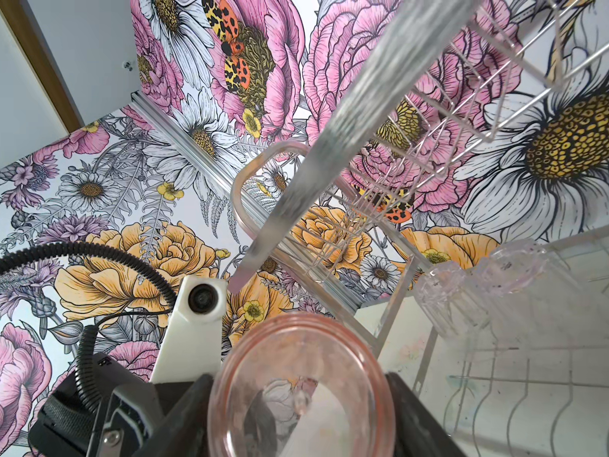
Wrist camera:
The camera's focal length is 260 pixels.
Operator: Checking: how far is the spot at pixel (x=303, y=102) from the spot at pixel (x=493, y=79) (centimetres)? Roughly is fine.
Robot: Roughly 31 centimetres.
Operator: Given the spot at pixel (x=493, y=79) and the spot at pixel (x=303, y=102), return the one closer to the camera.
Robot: The nearer one is the spot at pixel (x=493, y=79).
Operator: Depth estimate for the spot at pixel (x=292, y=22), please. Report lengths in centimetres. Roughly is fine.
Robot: Around 44 centimetres.
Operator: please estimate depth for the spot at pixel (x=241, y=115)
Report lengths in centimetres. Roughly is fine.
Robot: 64 centimetres or so.
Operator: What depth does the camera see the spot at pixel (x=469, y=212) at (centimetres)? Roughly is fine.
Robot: Approximately 46 centimetres.
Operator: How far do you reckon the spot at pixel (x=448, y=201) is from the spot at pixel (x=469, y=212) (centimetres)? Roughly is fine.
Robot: They're about 4 centimetres apart.
